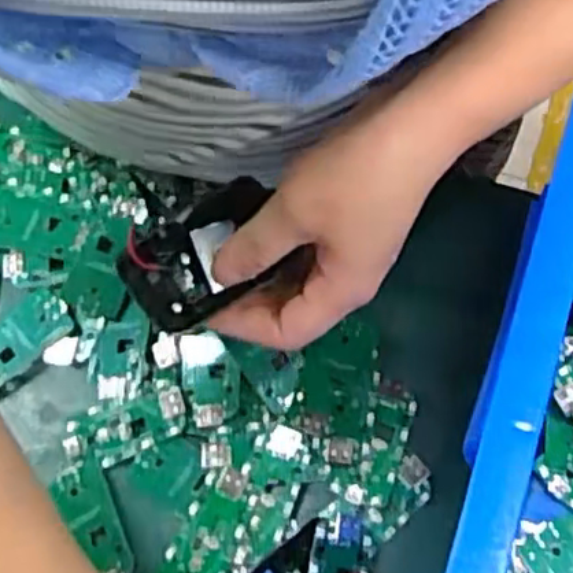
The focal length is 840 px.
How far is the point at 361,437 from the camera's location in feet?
1.403

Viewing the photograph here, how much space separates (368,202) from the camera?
0.313m

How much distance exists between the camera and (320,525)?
1.281 feet

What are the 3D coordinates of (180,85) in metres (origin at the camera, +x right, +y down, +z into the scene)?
(-0.043, -0.083, 0.350)

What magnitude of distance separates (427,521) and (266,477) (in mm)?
82

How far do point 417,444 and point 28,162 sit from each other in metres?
0.283

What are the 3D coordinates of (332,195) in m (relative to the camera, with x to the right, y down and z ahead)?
(0.018, -0.034, 0.311)

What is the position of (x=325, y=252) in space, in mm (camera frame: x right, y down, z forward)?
(16, -13, 323)

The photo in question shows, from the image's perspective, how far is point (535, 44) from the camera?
298mm

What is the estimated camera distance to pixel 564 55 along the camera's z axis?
0.993 feet

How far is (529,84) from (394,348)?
7.22 inches

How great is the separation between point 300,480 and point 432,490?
0.066 meters

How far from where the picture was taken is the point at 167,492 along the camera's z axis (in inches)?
16.93

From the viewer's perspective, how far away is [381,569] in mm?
406

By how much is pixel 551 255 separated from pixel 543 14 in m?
0.089

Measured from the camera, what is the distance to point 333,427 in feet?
1.410

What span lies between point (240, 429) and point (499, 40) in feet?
0.768

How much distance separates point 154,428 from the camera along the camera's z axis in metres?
0.441
